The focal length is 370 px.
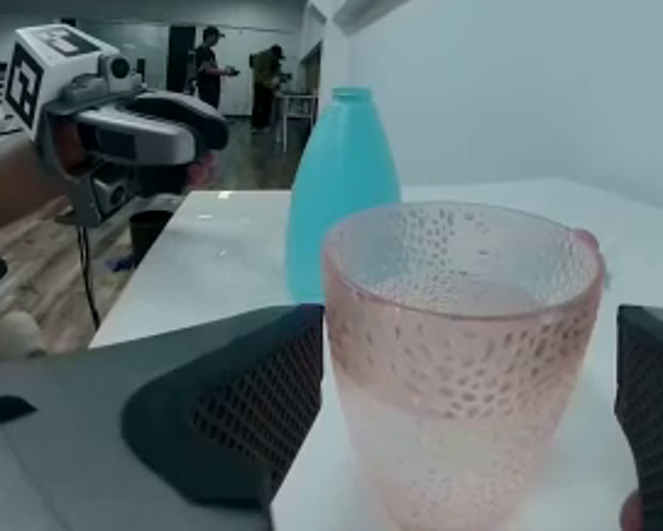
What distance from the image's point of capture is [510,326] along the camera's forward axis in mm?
65

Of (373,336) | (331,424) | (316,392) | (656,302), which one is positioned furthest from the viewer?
(656,302)

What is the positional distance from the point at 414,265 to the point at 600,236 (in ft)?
1.08

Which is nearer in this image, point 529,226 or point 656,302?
point 529,226

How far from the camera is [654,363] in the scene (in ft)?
0.20

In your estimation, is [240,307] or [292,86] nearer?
[240,307]

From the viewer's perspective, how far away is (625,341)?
0.235 feet

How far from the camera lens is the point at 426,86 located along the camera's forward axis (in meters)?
1.29

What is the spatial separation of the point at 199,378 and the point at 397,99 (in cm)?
182.3

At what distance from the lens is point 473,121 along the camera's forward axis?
963 millimetres

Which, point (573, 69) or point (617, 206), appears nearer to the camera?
point (617, 206)

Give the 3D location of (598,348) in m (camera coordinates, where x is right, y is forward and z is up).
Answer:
(0.146, 0.186, -0.059)

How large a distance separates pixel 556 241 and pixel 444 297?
36 millimetres

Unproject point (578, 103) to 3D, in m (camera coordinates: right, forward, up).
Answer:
(0.455, 0.540, 0.283)

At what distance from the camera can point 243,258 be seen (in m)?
0.33

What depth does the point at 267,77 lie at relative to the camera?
181.24 inches

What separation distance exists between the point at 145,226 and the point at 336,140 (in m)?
1.84

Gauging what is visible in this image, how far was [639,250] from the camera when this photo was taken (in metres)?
0.28

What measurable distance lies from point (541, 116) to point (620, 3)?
0.30 metres

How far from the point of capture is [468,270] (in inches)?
4.15

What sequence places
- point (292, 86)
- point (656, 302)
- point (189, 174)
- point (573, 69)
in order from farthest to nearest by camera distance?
point (292, 86) > point (573, 69) > point (189, 174) > point (656, 302)

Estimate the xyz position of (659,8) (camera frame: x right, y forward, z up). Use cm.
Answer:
(47.5, 30.9, 35.8)

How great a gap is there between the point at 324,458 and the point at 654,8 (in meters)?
0.67
